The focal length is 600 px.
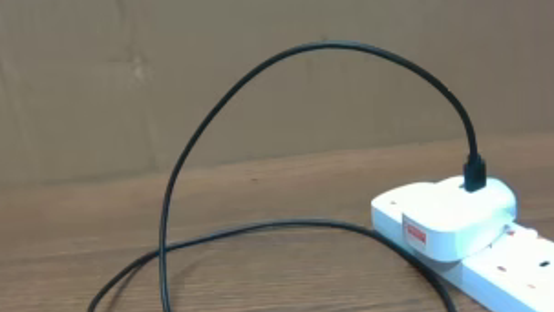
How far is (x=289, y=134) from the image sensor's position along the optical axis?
0.63 m

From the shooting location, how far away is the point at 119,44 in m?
0.60

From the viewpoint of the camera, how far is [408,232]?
40.7 cm

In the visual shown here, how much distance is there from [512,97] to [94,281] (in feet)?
1.42

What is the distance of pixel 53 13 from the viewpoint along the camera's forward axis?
592 mm

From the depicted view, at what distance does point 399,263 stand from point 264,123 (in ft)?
0.80

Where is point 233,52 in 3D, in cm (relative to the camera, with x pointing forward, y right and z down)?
(60.2, -4.5, -10.4)

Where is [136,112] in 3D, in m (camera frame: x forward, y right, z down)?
(0.629, -0.152, -0.047)

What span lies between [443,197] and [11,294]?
339mm

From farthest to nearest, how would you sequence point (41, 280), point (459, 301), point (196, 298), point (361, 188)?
point (361, 188)
point (41, 280)
point (196, 298)
point (459, 301)

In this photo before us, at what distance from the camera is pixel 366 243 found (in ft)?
1.53

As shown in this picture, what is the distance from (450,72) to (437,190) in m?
0.22

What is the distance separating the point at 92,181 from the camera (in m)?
0.65

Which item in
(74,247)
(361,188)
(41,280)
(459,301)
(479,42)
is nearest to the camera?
(459,301)

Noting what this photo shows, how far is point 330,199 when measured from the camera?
53.9cm

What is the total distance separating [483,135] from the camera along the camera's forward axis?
621mm

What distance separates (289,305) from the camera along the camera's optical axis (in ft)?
1.33

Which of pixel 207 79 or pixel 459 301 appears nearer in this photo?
pixel 459 301

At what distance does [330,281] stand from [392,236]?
0.06m

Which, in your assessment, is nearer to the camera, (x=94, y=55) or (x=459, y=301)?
(x=459, y=301)

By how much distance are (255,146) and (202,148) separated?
0.06m

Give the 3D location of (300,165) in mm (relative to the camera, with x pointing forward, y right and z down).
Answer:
(614, 23, 10)

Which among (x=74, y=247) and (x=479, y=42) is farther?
(x=479, y=42)
